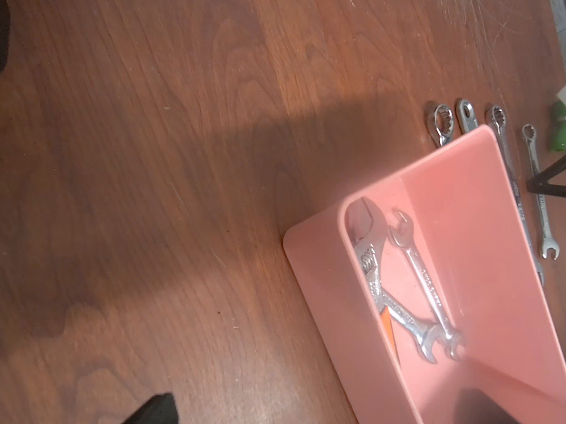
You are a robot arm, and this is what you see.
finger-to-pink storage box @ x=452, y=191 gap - 206 millimetres
